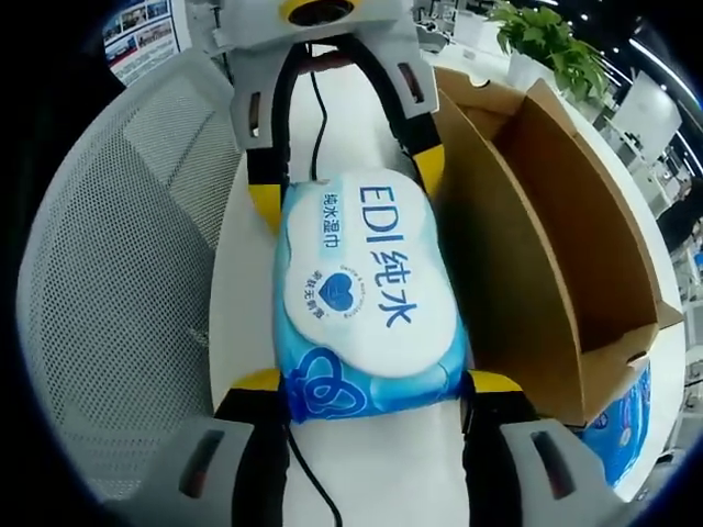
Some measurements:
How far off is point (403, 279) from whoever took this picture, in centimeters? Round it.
Point (403, 279) has a depth from the camera of 10 cm.

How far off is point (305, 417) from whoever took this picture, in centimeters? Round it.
Point (305, 417) has a depth from the camera of 9 cm.

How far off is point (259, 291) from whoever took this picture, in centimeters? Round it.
Point (259, 291) has a depth from the camera of 15 cm.

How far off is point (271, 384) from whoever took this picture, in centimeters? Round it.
Point (271, 384) has a depth from the camera of 8 cm.

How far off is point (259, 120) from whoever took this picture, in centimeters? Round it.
Point (259, 120) has a depth from the camera of 10 cm.

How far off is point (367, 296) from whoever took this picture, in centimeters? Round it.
Point (367, 296) has a depth from the camera of 9 cm.

